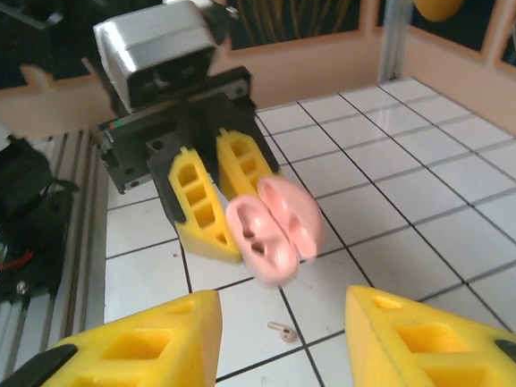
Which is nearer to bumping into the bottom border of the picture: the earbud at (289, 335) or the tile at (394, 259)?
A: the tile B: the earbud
B
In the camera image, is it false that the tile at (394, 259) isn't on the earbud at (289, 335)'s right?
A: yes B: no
A
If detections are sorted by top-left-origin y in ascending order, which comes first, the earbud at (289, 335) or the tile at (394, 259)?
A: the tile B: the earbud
A
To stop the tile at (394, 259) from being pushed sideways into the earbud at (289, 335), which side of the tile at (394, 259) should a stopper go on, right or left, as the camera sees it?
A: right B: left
B
